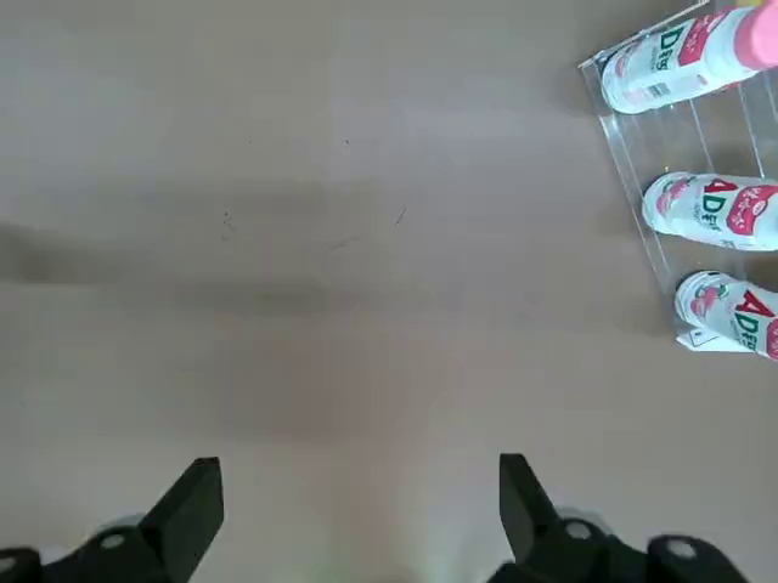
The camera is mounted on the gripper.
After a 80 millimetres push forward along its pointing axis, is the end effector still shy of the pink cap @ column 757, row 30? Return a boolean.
true

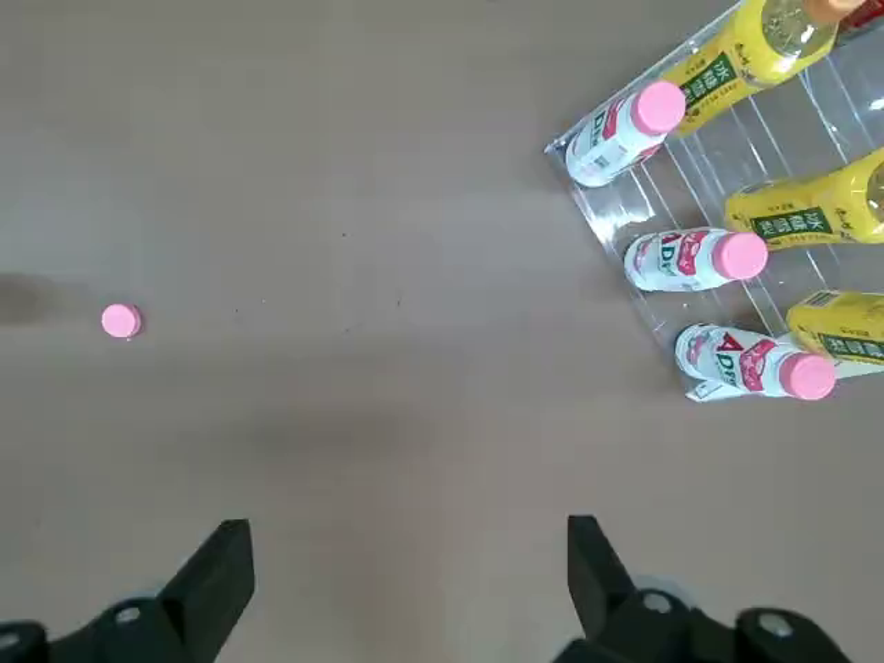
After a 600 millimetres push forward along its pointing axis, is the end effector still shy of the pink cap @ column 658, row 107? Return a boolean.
false

